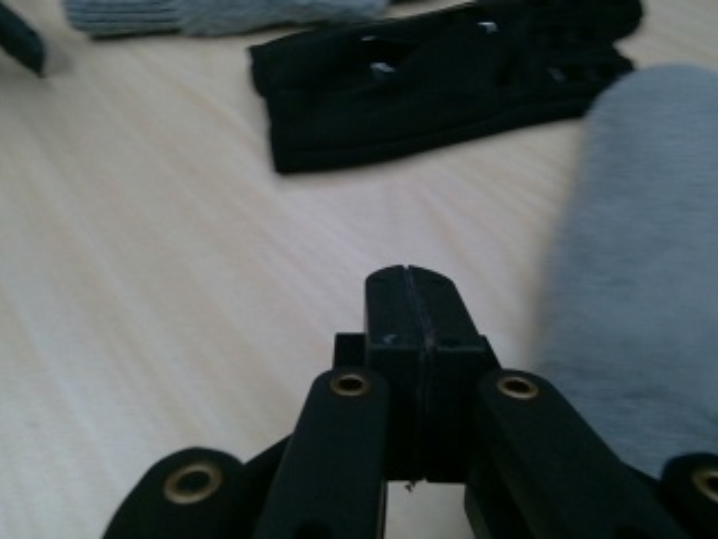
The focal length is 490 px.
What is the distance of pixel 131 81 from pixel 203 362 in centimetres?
16.5

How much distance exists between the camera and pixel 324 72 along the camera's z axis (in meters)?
0.223

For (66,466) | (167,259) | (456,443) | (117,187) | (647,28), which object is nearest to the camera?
(456,443)

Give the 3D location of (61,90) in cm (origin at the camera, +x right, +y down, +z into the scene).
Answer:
(-15.3, -9.2, 24.8)

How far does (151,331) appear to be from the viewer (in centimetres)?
17.6

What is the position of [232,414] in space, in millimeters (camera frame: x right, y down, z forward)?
(-42, 48, 160)

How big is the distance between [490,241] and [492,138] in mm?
58

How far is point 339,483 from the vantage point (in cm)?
5.5

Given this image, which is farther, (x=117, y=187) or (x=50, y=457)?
(x=117, y=187)

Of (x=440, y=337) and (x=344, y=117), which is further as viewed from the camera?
(x=344, y=117)

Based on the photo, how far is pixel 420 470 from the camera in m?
0.081

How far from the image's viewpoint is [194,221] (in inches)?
7.94

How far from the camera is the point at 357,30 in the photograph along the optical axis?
23.2 cm

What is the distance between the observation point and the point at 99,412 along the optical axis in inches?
6.34

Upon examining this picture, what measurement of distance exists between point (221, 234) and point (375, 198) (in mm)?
66

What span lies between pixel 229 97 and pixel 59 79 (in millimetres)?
95

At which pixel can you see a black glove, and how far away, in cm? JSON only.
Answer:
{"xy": [431, 86], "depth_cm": 22.4}

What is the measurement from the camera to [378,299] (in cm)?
9.5
